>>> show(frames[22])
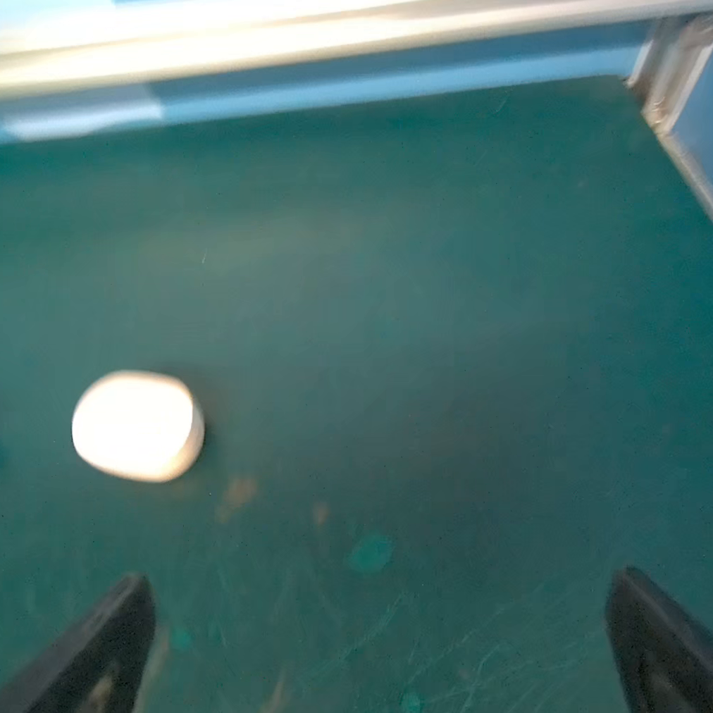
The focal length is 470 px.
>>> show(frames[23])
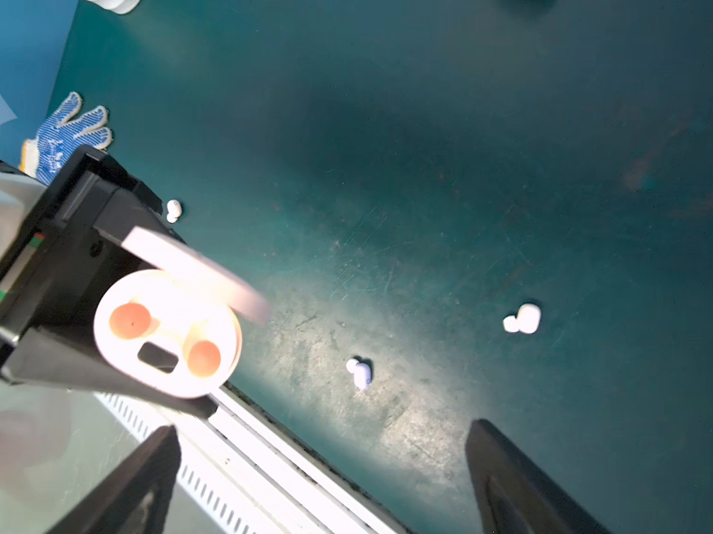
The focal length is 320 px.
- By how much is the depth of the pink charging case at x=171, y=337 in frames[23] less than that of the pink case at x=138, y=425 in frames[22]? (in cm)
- 10.5 cm.
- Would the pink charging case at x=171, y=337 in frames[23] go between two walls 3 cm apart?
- No.
